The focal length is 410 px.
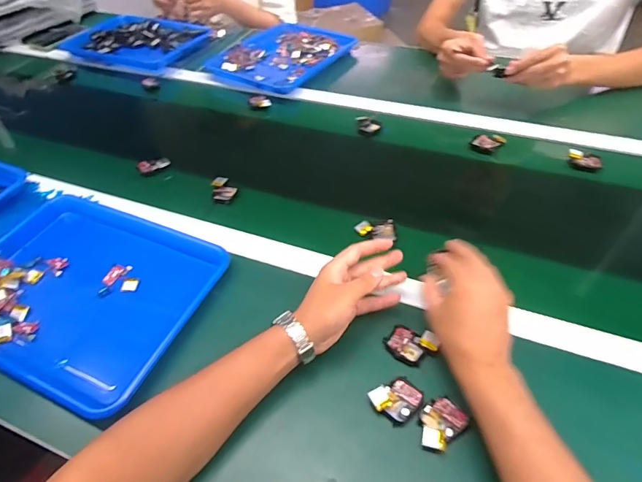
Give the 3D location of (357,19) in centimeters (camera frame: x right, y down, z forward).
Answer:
(19.0, -118.1, 221.1)

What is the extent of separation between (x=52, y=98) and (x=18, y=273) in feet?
3.311

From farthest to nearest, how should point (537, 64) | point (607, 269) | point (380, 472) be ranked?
point (607, 269) > point (537, 64) > point (380, 472)

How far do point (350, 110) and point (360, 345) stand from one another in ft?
1.846

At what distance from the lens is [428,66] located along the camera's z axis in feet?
3.386

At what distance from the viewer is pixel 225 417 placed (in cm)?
39.1

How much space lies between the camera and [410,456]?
402 millimetres

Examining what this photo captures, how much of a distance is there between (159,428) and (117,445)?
3.5cm

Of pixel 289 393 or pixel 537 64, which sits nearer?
pixel 289 393

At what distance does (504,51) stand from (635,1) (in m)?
0.250

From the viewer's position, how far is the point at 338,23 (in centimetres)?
223.9

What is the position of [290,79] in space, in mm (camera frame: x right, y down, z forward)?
(-67, -348, 891)

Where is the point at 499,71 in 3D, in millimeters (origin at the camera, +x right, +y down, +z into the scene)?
(328, -312, 773)

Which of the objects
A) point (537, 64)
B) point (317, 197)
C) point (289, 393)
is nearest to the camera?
point (289, 393)

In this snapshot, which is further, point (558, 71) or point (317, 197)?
point (317, 197)

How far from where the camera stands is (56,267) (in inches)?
21.65

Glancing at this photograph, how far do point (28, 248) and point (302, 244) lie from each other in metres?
0.408

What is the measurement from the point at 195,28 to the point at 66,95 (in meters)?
0.606

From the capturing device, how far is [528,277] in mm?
1126

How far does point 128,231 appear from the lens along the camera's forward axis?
0.567 meters

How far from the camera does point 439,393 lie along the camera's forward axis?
0.437m

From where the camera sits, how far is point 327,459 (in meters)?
0.400

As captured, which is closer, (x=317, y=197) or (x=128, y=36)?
(x=128, y=36)
